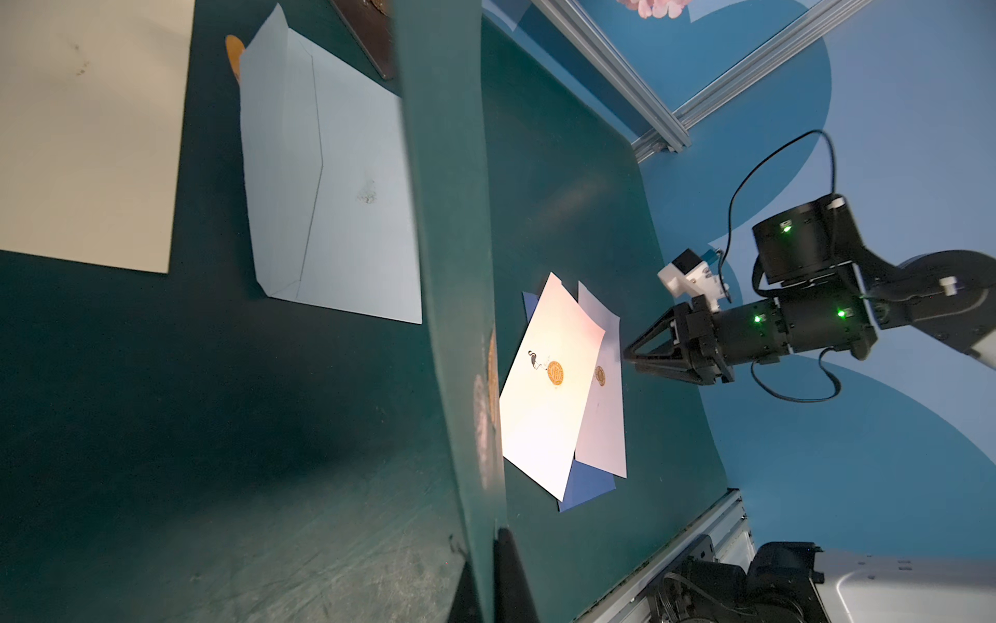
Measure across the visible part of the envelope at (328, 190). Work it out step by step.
Physical span ≈ 20.8 cm
Endpoints: (313, 43), (341, 309)
Span in pixels = √((341 - 313)² + (309 - 43)²) = 267 px
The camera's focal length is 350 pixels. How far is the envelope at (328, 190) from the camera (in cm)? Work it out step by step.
Distance from the camera = focal length · physical span / span in pixels = 350 · 20.8 / 267 = 27.3 cm
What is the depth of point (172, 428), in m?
0.174
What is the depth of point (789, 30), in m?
0.573
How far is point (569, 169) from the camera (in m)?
0.520
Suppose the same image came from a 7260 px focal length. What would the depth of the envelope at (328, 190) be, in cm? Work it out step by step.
Distance from the camera = focal length · physical span / span in pixels = 7260 · 20.8 / 267 = 565.6 cm
